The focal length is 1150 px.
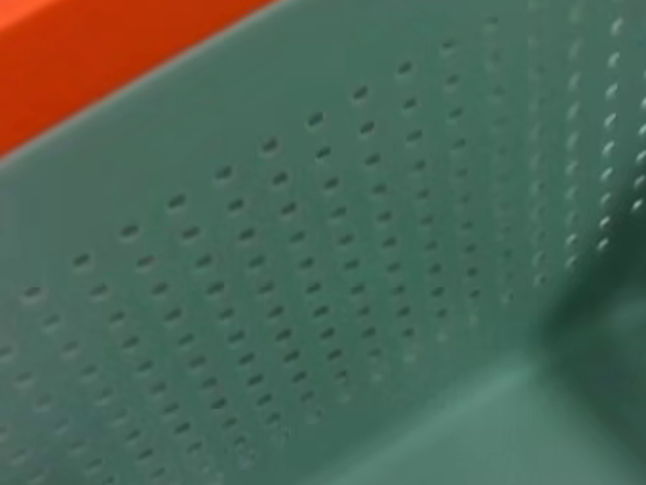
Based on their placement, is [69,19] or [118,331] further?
[118,331]

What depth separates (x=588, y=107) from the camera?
0.26 metres

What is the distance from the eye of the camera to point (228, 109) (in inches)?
7.85

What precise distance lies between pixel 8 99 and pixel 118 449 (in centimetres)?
10.2

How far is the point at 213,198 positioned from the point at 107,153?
28 millimetres

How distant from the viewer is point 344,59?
8.12 inches

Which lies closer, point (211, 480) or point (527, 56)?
point (527, 56)

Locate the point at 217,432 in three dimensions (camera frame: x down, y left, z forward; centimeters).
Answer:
(4.5, 2.5, 27.0)

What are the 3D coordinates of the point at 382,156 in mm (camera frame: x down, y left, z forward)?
(-17, -12, 231)

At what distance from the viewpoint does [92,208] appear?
0.20m

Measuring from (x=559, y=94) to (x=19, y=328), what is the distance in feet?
0.40

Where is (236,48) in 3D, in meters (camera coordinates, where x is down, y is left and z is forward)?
(-0.032, 0.014, 0.191)

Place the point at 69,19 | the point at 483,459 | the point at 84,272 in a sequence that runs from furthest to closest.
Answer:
the point at 483,459 → the point at 84,272 → the point at 69,19

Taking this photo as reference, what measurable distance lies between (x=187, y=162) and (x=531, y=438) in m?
0.15

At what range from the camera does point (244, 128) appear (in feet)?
0.67

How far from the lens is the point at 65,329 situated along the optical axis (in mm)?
215

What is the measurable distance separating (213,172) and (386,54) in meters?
0.04

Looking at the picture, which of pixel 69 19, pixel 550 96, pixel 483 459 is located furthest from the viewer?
pixel 483 459

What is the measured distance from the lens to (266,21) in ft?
0.62

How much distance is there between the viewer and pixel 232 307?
239 mm

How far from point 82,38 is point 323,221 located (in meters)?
0.08

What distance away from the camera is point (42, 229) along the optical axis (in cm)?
19.4

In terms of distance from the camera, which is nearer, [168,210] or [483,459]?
[168,210]
